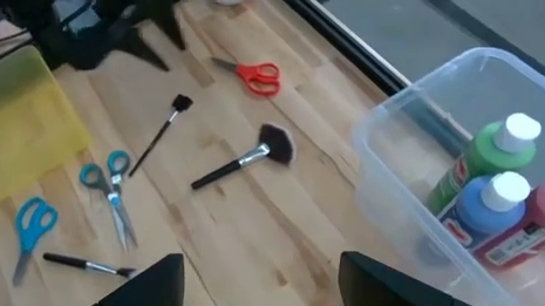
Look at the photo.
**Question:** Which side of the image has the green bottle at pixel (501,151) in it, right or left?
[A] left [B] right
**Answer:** B

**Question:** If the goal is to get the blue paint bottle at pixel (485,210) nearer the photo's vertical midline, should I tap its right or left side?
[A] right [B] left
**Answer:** A

